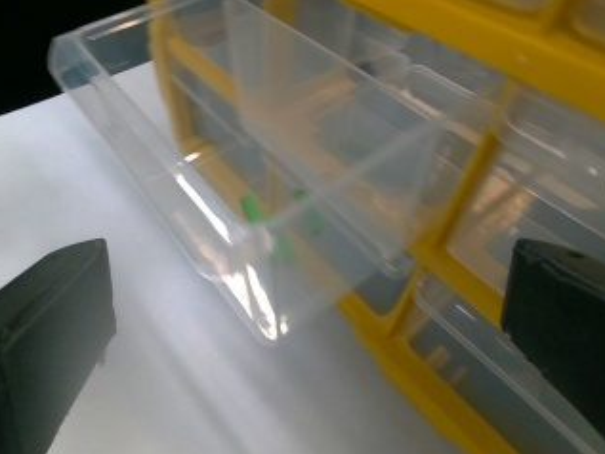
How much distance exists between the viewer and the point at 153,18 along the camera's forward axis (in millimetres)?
160

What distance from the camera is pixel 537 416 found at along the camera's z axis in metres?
0.204

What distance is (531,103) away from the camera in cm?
13.1

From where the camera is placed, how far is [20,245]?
12.44 inches

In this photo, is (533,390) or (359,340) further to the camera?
(359,340)

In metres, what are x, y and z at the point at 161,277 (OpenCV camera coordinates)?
(-0.107, 0.038, 0.307)

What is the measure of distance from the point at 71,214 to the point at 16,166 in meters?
0.093

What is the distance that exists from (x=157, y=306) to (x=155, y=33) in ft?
0.630

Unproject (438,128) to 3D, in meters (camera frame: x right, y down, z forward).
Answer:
(0.042, -0.031, 0.134)

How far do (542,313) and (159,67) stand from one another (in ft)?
0.547

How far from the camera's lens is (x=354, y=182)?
0.401 ft

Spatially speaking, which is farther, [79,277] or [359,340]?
[359,340]

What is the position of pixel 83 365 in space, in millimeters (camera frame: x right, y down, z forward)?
(-42, 26, 76)

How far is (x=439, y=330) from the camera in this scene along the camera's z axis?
0.743 feet

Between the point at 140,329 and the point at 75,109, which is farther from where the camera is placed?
the point at 75,109

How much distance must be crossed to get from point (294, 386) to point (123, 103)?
0.205 metres

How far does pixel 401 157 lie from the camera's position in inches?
5.17

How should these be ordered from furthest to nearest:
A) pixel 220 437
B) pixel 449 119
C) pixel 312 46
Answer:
pixel 220 437 > pixel 312 46 > pixel 449 119

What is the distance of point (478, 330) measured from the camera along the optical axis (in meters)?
0.186

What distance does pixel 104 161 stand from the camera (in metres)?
0.381

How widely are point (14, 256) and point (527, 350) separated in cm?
35.1

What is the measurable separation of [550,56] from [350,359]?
0.700 feet

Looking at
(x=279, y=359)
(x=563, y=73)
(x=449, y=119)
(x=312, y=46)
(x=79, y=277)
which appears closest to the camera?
(x=79, y=277)
